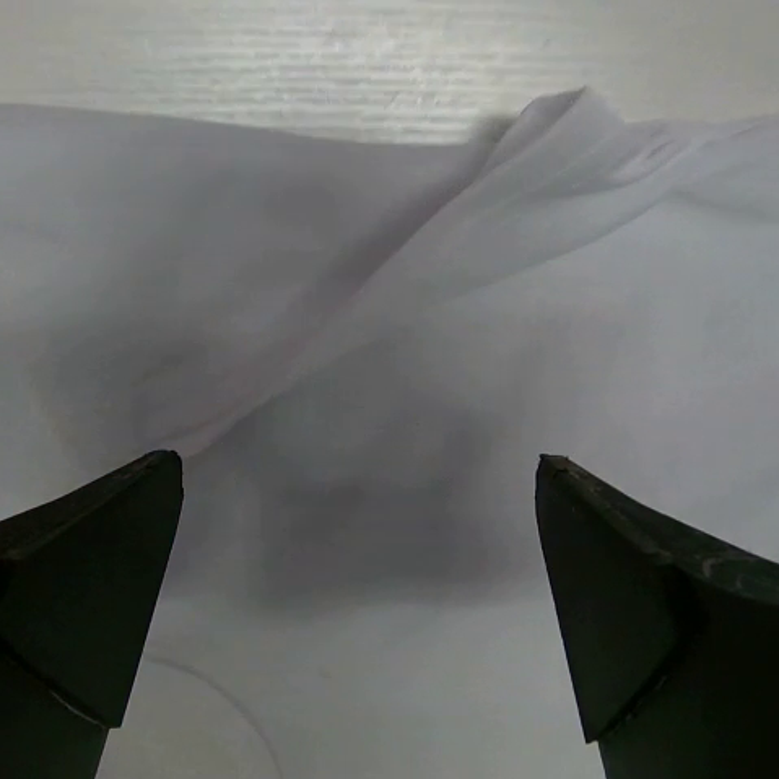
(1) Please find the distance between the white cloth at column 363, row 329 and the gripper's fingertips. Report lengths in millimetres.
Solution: 44mm.
